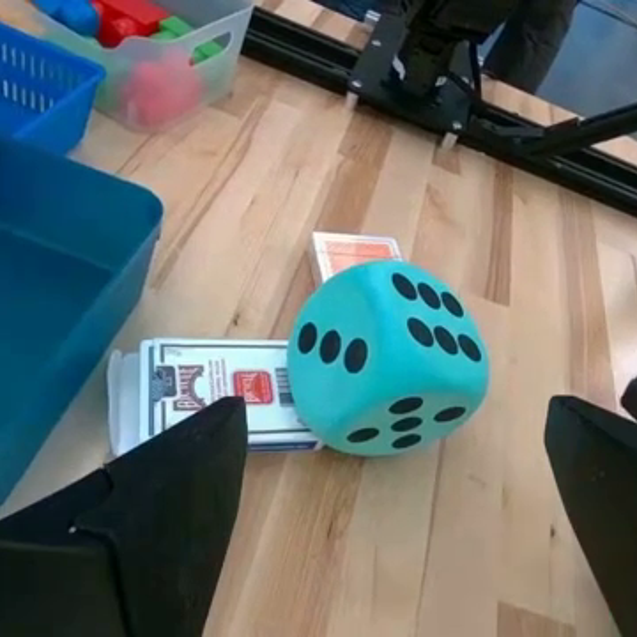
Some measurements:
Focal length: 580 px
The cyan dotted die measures 0.102 meters across.
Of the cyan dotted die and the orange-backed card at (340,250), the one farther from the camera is the orange-backed card.
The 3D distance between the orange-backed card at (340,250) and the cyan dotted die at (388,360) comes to 0.162 meters.
